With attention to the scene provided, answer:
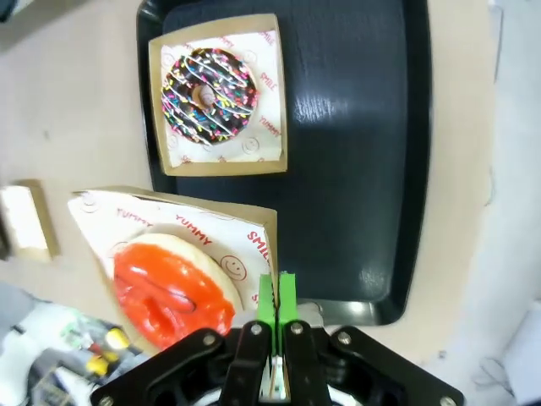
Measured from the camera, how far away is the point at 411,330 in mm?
359

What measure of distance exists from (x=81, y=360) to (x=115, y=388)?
3.361ft

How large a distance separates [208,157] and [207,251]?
0.525 feet

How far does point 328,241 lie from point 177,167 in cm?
17.9

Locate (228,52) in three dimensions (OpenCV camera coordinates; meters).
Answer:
(-0.041, -0.141, 0.247)

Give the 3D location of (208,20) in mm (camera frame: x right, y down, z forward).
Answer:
(-68, -193, 267)

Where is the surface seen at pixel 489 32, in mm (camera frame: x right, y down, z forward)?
(215, -178, 214)

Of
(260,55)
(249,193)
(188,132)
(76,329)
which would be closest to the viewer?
(260,55)

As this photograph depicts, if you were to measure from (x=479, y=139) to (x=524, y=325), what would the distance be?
1.50 m

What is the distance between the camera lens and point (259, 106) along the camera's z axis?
260 millimetres

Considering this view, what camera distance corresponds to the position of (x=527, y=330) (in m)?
1.11

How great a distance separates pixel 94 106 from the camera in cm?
32.8

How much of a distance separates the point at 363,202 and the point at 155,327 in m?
0.23

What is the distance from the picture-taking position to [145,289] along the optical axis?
0.16m

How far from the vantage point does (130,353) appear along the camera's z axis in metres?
0.75

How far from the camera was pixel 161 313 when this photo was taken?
16.3cm

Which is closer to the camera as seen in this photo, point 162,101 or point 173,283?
point 173,283

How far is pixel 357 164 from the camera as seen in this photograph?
29.2 cm

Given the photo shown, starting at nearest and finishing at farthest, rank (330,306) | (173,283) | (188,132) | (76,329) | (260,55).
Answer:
(173,283), (260,55), (188,132), (330,306), (76,329)

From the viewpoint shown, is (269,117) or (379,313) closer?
(269,117)

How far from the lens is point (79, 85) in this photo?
32.2 centimetres

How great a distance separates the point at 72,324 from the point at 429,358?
932 millimetres

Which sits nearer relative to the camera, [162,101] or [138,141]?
[162,101]
